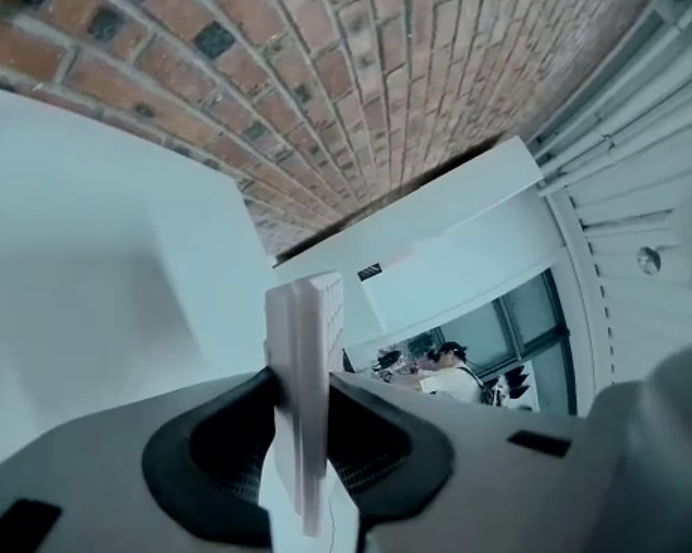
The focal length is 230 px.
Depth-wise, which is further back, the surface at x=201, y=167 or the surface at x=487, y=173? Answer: the surface at x=487, y=173
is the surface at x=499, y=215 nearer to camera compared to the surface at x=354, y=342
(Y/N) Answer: N
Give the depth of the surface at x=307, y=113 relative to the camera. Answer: 36.7 cm
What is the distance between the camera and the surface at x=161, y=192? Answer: 22.2 cm
